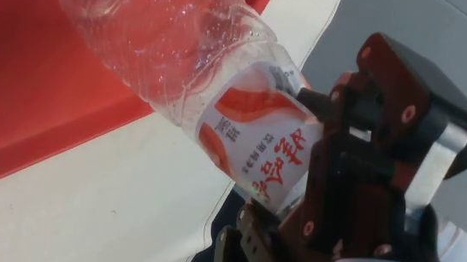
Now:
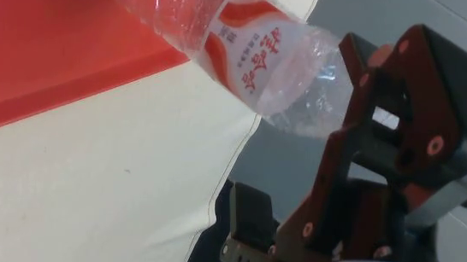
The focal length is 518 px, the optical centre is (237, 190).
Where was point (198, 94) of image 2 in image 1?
hidden
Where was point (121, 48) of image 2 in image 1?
[97, 97]
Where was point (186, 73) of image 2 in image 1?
hidden
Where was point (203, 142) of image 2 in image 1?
[198, 172]
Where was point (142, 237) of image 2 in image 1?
out of view
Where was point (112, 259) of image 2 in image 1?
out of view
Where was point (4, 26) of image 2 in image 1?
out of view
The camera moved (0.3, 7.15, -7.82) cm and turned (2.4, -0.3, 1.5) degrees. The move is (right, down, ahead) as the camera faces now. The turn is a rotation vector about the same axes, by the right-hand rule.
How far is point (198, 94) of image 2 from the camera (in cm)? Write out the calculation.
Same point in image 1: hidden, so can't triangulate
Depth ≈ 59.2 cm
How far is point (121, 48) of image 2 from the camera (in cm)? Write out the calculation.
Same point in image 1: (97, 97)
Lens distortion: small
Without the rotation = (97, 97) rotated by (-2.4, 0.3, -1.5) degrees = (99, 123)
Parallax in y = 123 - 48 = 75 px
Pixels from centre = 123 - 190 = -67 px
Depth = (focal length × move down - pixels from centre × move ahead) / parallax = (518 × 7.15 - (-67) × (-7.82)) / 75 = (3703.7 - 523.94) / 75 = 3179.76 / 75 = 42.4 cm
